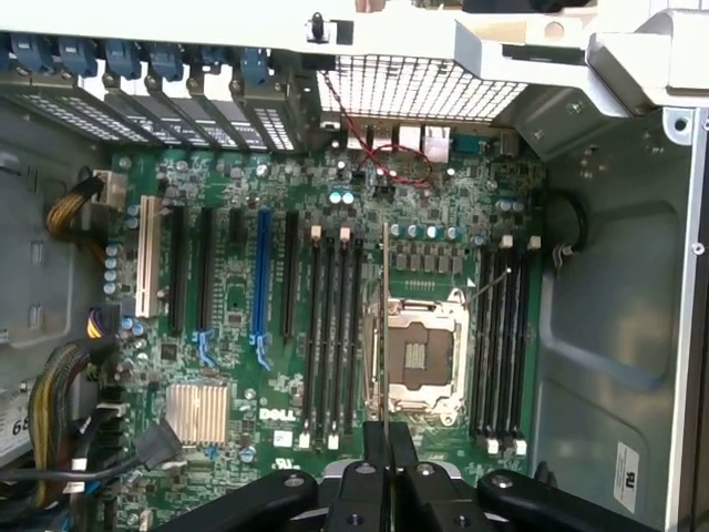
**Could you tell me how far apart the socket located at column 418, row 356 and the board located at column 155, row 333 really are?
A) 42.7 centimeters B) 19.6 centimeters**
B) 19.6 centimeters

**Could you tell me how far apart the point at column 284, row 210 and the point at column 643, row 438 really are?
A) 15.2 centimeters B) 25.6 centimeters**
B) 25.6 centimeters

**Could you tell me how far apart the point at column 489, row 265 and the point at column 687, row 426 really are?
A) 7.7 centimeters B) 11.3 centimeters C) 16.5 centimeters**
C) 16.5 centimeters

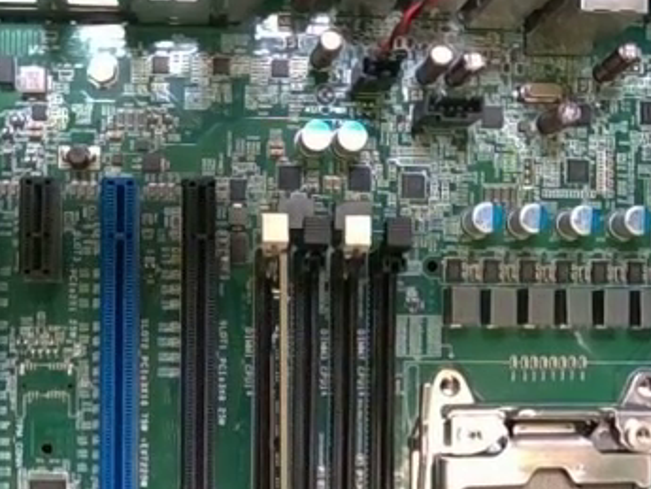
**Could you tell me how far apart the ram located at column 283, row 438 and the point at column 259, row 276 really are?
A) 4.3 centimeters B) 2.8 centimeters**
A) 4.3 centimeters

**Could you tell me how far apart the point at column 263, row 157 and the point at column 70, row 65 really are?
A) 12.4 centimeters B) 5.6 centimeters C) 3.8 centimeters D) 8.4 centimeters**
B) 5.6 centimeters

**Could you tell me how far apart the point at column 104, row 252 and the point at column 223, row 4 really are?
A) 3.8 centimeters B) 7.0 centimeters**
B) 7.0 centimeters

